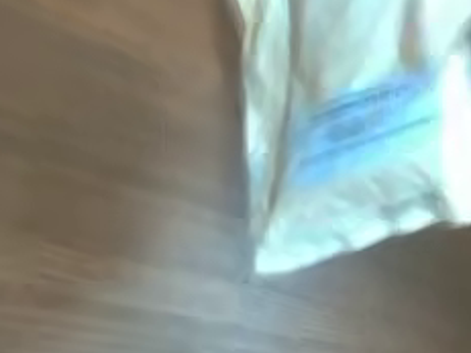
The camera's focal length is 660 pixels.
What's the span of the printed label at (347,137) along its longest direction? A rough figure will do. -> 66 millimeters
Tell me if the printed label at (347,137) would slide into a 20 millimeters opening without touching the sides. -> no
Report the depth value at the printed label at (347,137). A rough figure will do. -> 280 millimeters
